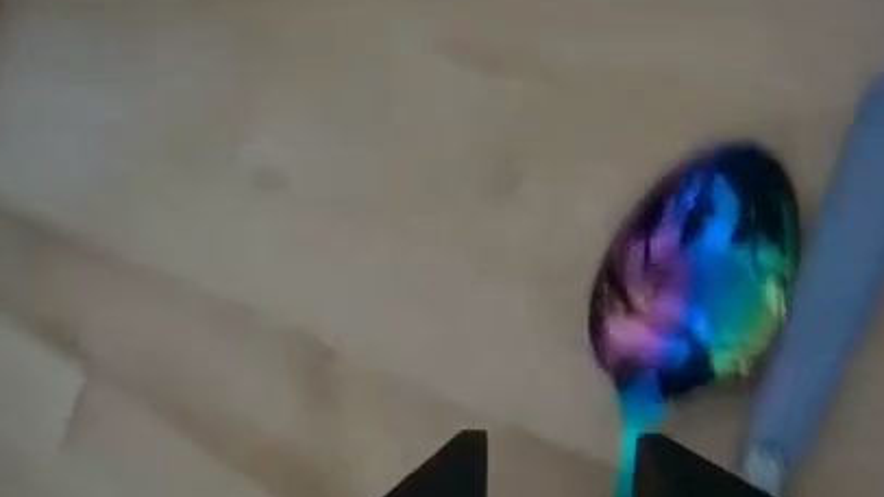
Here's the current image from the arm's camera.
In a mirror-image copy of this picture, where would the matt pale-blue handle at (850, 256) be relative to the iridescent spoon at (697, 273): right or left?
left
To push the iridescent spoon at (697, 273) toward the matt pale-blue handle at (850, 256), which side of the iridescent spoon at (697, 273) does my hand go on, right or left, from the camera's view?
left
